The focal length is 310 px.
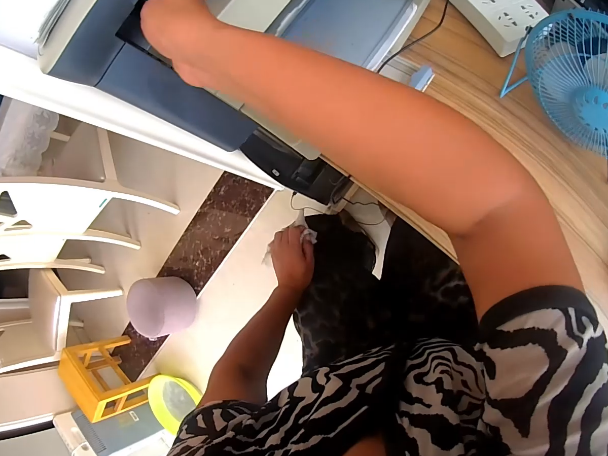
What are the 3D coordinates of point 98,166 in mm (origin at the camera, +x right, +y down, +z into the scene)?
(-884, -254, 1119)

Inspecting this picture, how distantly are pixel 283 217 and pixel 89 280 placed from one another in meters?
1.572

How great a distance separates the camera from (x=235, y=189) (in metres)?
1.308

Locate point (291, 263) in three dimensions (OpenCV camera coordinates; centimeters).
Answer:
(-2.4, 6.9, 60.8)

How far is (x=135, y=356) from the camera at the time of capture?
1.527 meters

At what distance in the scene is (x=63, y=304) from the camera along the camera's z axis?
3.945ft

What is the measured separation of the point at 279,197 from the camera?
1239mm

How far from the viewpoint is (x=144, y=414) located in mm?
1369

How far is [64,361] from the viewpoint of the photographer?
113.5 centimetres

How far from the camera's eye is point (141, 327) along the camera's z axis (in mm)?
1161

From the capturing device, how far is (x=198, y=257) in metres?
1.384

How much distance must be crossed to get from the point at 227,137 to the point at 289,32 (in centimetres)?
16.9

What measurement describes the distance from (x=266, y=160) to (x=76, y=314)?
6.903 ft

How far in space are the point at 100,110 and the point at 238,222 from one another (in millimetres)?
855

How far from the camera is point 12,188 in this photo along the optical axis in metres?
1.096

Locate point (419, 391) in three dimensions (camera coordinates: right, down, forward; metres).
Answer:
(0.105, 0.145, 0.237)

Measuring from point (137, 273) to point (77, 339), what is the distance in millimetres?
824
